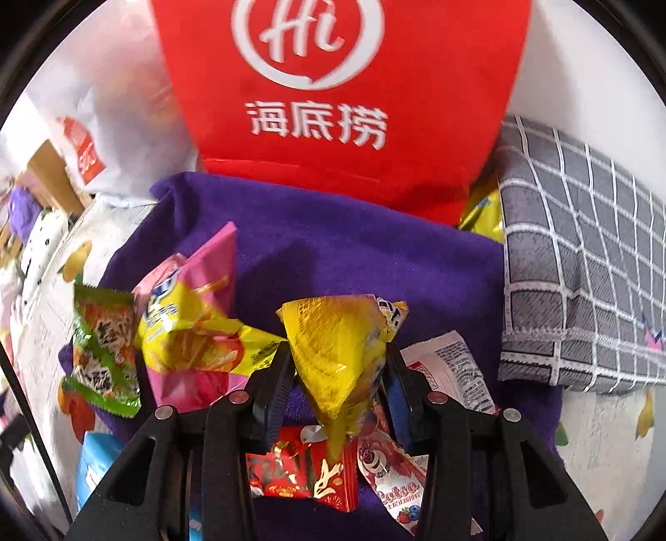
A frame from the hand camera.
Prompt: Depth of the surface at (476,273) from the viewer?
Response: The depth is 157 mm.

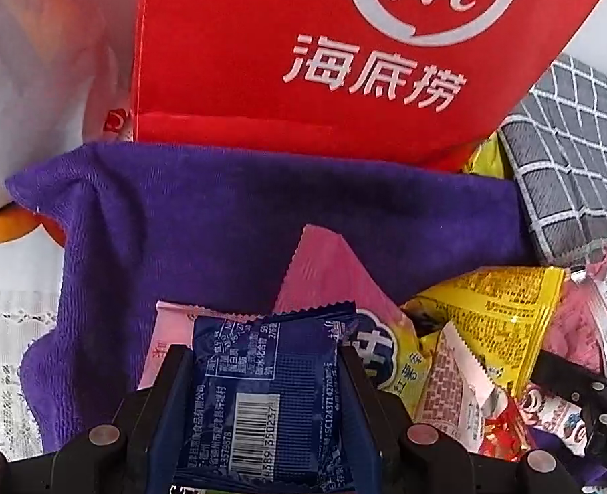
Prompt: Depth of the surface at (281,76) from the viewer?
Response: The depth is 175 mm.

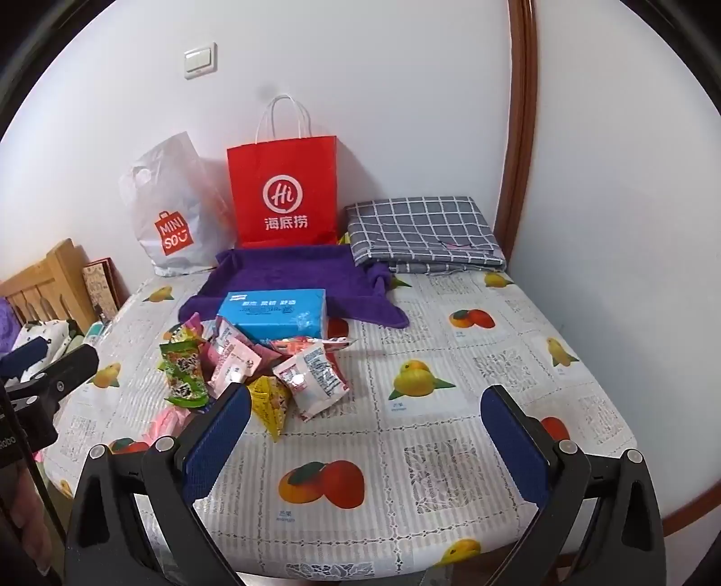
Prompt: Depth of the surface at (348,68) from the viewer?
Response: The depth is 456 mm.

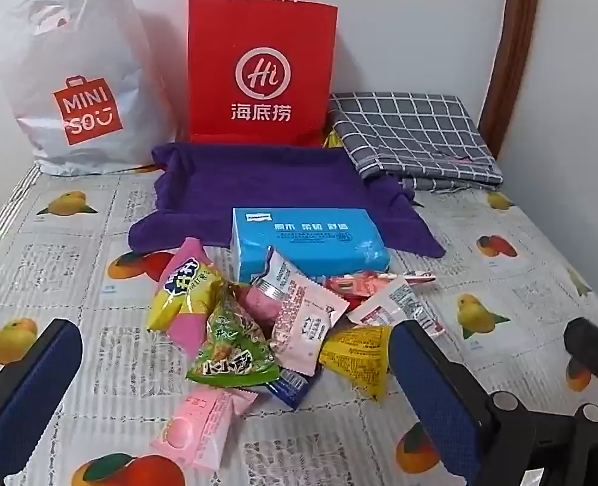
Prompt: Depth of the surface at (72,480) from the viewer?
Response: The depth is 187 mm.

